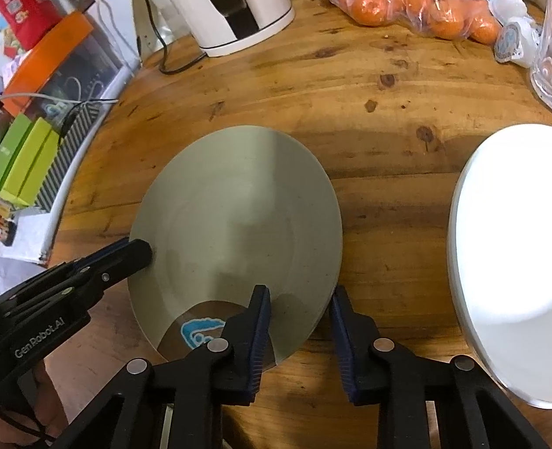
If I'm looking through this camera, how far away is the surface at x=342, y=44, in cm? It's about 22.2 centimetres away.
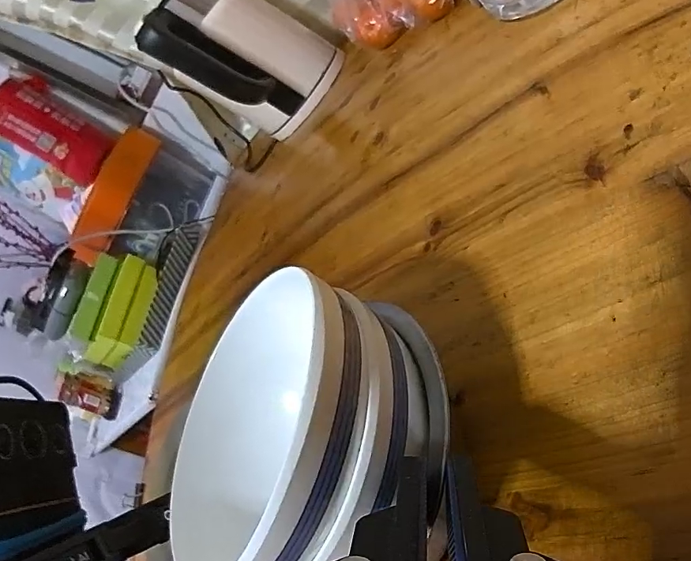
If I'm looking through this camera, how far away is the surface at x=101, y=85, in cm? It's about 87.3 centimetres away.
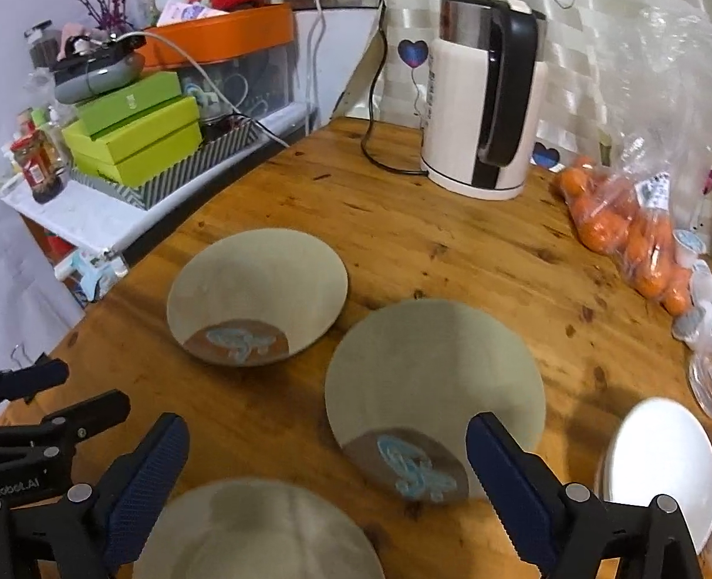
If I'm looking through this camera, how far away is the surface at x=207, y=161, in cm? It's about 46.0 centimetres away.
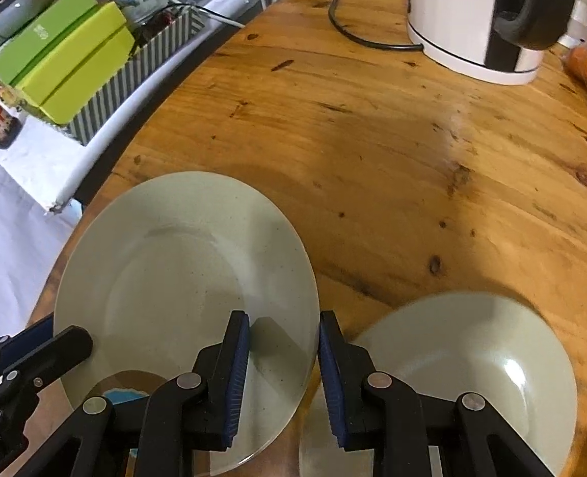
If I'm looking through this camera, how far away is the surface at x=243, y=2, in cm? It's about 38.1 centimetres away.
